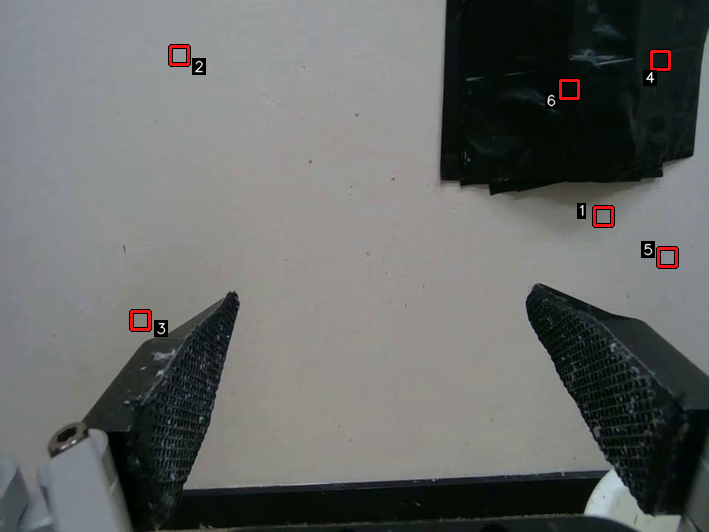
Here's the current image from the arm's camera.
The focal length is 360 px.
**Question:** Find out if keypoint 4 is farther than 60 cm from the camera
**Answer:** No

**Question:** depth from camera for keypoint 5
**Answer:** 48.3 cm

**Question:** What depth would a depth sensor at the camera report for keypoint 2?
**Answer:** 44.0 cm

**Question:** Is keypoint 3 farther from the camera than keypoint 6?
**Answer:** Yes

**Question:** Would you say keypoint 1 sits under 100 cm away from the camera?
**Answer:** Yes

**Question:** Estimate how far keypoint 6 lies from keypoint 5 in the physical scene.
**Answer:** 23.4 cm

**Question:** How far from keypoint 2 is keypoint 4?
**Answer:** 57.2 cm

